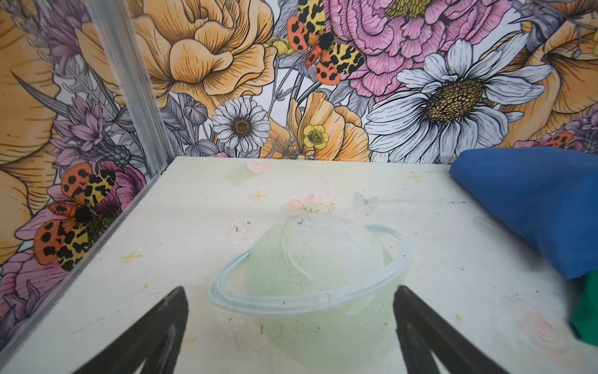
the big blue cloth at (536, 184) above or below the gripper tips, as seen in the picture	above
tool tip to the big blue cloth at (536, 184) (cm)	40.8
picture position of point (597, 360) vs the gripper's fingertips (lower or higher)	lower
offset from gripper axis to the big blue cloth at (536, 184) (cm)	right 35.2, down 5.1
